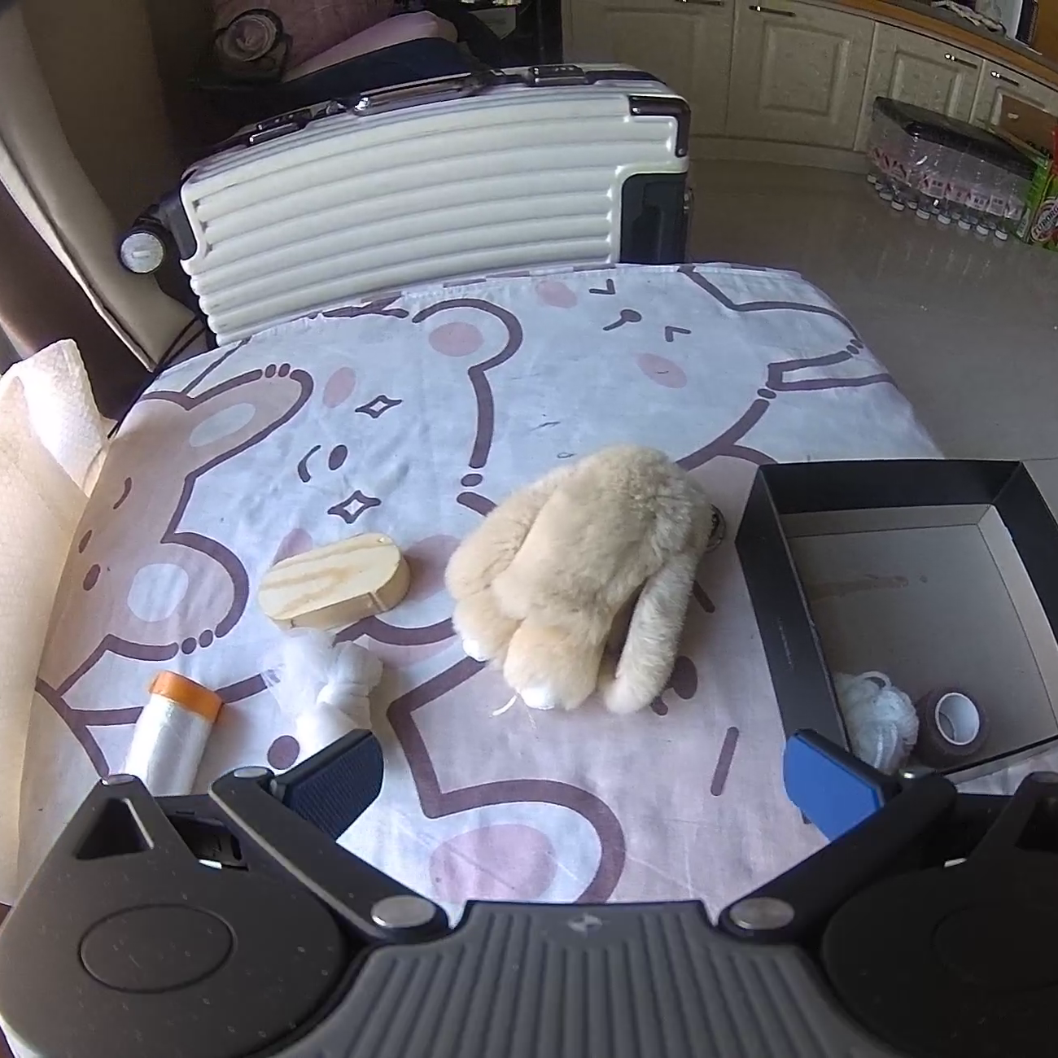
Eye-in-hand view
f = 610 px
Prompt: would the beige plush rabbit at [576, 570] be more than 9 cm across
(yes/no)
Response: yes

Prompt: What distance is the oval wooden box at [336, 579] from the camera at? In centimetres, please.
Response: about 33.6 cm

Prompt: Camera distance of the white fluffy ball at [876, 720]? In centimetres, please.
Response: about 25.7 cm

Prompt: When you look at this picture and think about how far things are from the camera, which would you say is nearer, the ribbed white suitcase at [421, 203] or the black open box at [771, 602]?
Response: the black open box

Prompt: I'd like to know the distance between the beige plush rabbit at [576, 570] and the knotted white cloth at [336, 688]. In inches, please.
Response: about 5.4 in

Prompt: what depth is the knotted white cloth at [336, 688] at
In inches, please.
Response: about 11.5 in

